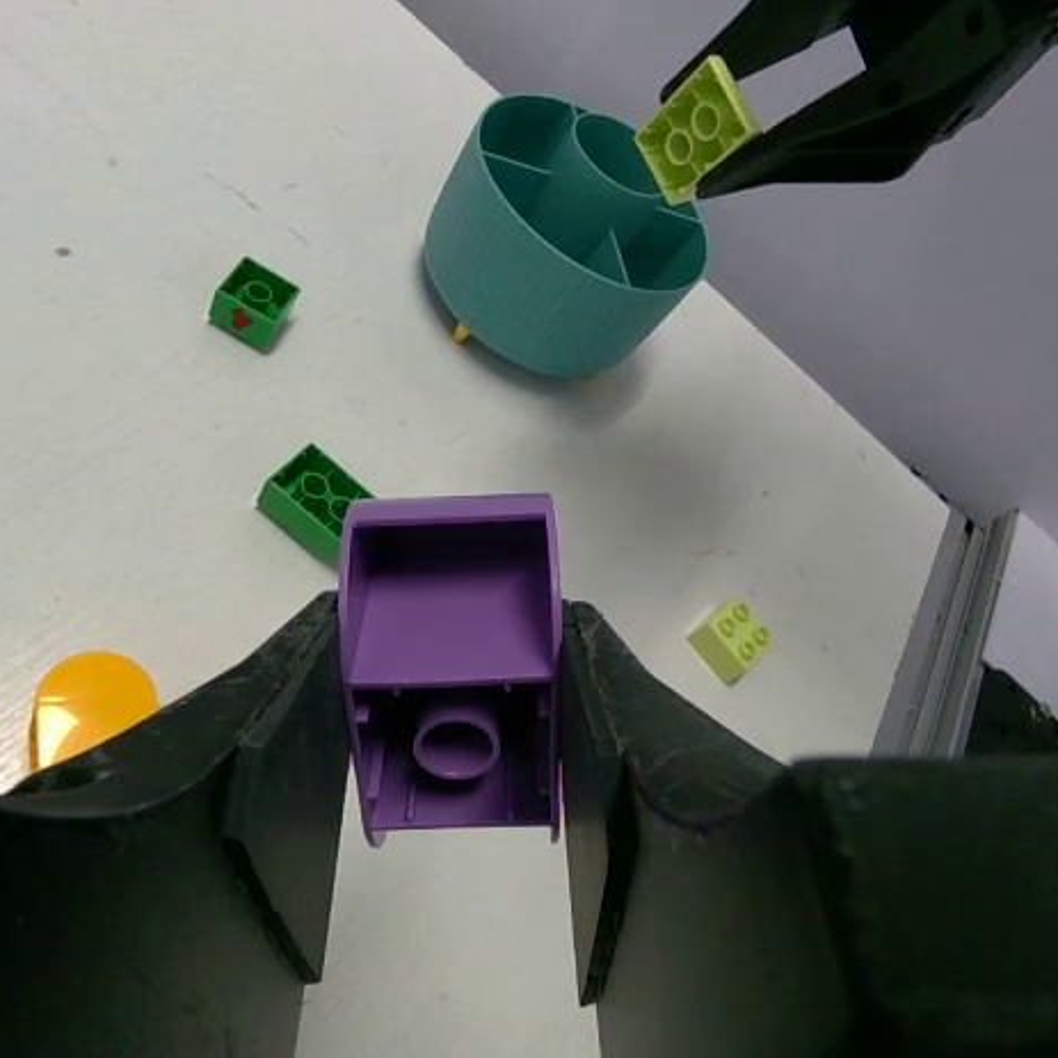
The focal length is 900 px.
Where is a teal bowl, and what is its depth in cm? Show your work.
Pixel: (560, 257)
Opposite edges: (462, 150), (654, 326)
Apparent size = √((654 - 462)² + (326 - 150)²) = 260 px
Physical size ≈ 13.7 cm
Distance = focal length · physical size / apparent size = 900 · 13.7 / 260 = 47.4 cm
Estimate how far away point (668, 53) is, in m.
0.66
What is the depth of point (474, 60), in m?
0.74
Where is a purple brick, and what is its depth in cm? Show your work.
Pixel: (449, 579)
Opposite edges: (445, 498), (458, 825)
Apparent size = √((458 - 445)² + (825 - 498)²) = 327 px
Physical size ≈ 5.6 cm
Distance = focal length · physical size / apparent size = 900 · 5.6 / 327 = 15.4 cm
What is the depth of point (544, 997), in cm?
35.1
